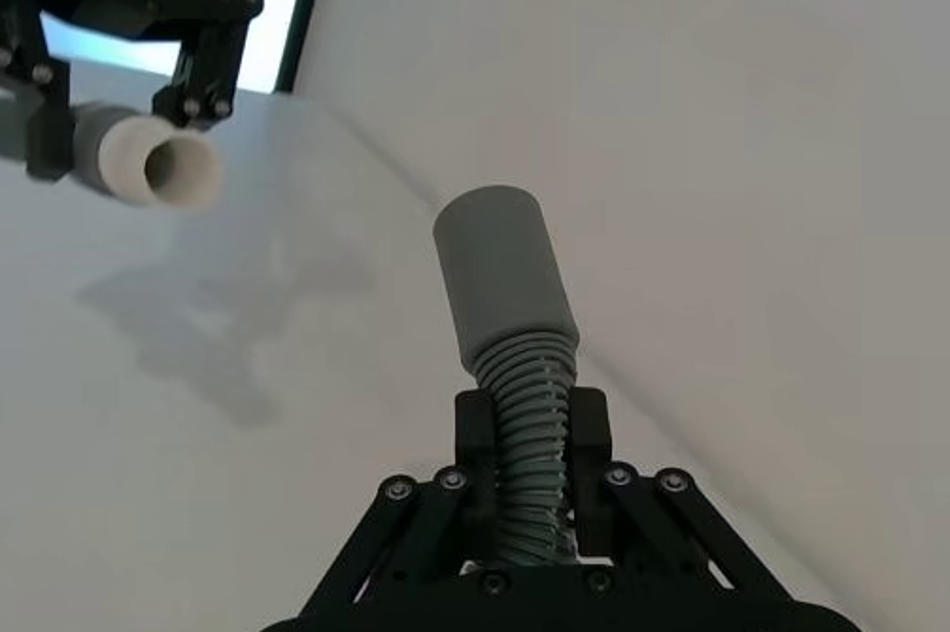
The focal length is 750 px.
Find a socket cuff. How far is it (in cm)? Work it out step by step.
Position in the image: (503, 272)
Edges: (446, 287), (553, 256)
Apparent size = √((553 - 446)² + (287 - 256)²) = 111 px
Real size ≈ 2.8 cm
Distance from the camera = focal length · real size / apparent size = 750 · 2.8 / 111 = 18.9 cm
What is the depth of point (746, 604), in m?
0.119
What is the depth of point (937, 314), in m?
0.413
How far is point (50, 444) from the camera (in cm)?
33.2
